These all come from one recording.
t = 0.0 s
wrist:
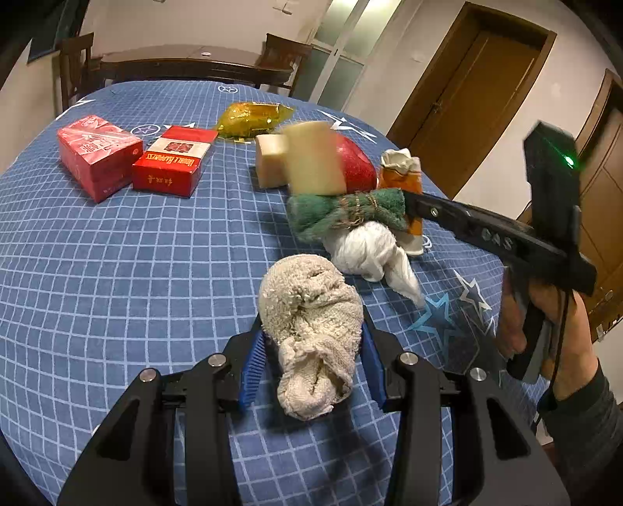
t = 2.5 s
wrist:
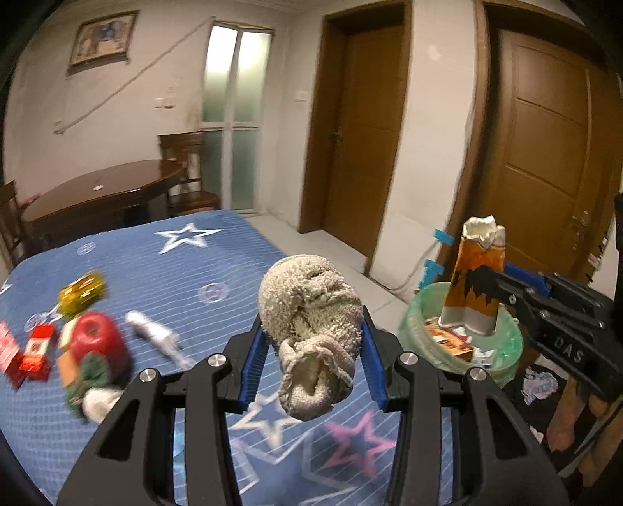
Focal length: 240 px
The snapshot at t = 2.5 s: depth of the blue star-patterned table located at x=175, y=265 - 35.9 centimetres
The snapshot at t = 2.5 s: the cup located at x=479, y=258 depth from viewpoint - 13.2 centimetres
